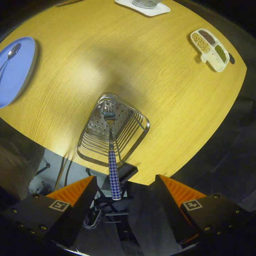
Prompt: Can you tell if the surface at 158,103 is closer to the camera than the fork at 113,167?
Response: No.

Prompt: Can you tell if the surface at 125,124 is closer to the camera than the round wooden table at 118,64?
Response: No.

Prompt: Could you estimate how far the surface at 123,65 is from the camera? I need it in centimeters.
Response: Depth: 19.8cm.

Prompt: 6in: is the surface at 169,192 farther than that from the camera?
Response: No.

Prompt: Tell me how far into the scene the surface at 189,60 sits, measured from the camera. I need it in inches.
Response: It's 8.1in away.

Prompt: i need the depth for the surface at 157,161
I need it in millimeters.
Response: I'd estimate 344mm.

